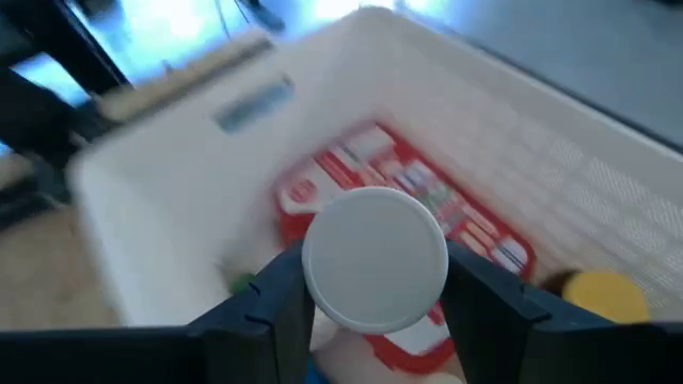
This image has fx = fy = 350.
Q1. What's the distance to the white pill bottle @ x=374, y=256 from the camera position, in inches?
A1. 3.2 inches

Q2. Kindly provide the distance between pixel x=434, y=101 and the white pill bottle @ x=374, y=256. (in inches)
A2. 11.3 inches

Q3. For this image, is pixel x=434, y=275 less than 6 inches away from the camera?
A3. Yes

